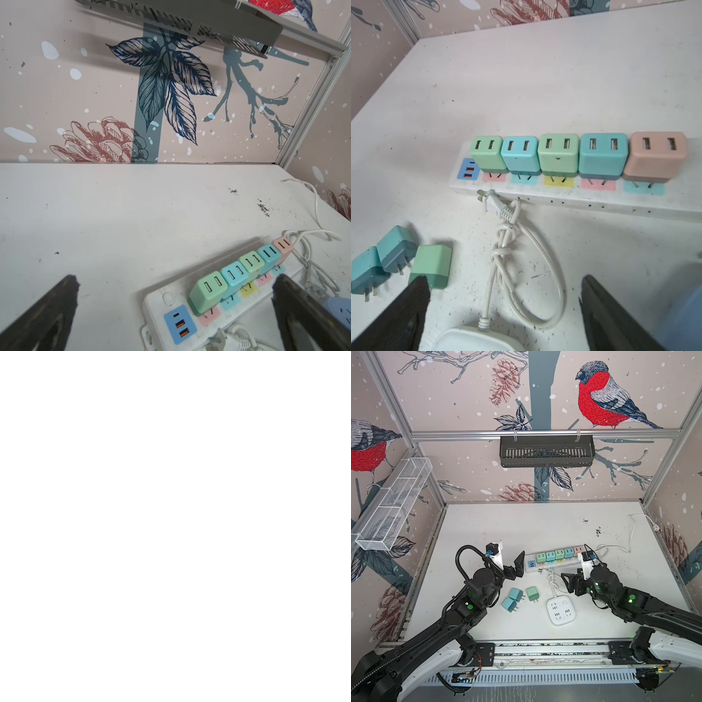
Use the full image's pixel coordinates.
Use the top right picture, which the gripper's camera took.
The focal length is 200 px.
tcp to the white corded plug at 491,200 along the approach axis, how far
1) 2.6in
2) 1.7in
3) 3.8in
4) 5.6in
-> 4)
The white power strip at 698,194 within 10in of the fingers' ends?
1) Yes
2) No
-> 1)
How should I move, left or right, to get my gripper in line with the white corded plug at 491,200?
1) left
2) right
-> 1)
